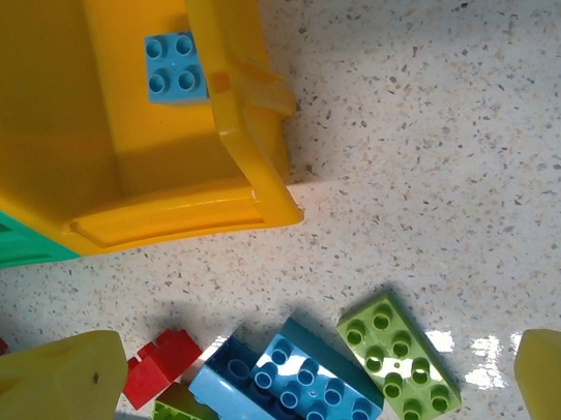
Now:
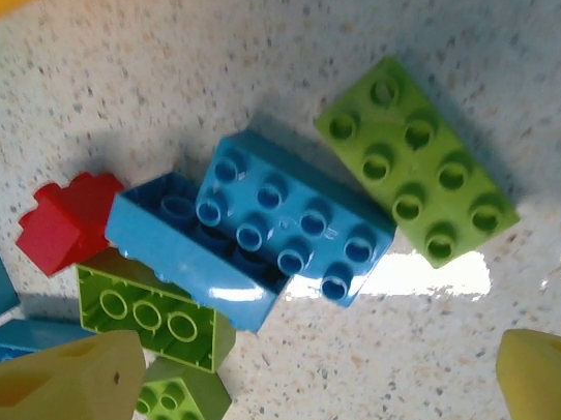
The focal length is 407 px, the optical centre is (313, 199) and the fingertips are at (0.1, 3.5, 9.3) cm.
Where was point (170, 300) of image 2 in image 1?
out of view
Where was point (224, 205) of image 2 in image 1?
[273, 375]
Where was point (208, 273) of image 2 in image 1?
out of view
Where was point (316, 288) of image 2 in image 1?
out of view
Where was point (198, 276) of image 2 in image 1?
out of view
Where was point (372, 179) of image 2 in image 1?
[371, 370]
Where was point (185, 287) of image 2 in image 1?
out of view
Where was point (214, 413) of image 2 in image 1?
out of view
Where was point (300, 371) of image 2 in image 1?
out of view
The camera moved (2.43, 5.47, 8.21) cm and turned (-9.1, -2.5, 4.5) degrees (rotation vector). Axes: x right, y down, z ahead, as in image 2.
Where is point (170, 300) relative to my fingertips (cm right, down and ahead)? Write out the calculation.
In image 1: out of view, so can't triangulate
Estimated depth: about 16.3 cm
Right of the camera = (x - centre x) * depth / focal length = (170 - 313) * 16.3 / 407 = -5.7 cm
Down from the camera = (y - centre y) * depth / focal length = (300 - 199) * 16.3 / 407 = 4.0 cm
Offset = (right, down, depth) - fingertips = (-5.7, 4.0, 16.3) - (0.1, 3.5, 9.3) = (-5.8, 0.5, 7.0) cm
Between the fingers? no
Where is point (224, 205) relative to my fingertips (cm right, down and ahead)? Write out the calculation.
In image 1: (273, 375)
Lens distortion: small
With the camera's turn undone = (273, 375) rotated by (9.1, 2.5, -4.5) degrees = (303, 304)
Shift in y = 304 - 205 = 99 px
Pixels from centre = 304 - 199 = 105 px
Depth = (focal length * move down - pixels from centre * move ahead) / shift = (407 * 5.47 - 105 * 8.21) / 99 = (2226.29 - 862.05) / 99 = 1364.24 / 99 = 13.8 cm
Right of the camera = (x - centre x) * depth / focal length = (224 - 313) * 13.8 / 407 = -3.0 cm
Down from the camera = (y - centre y) * depth / focal length = (205 - 199) * 13.8 / 407 = 0.2 cm
Offset = (right, down, depth) - fingertips = (-3.0, 0.2, 13.8) - (0.1, 3.5, 9.3) = (-3.1, -3.3, 4.5) cm
Between the fingers? no
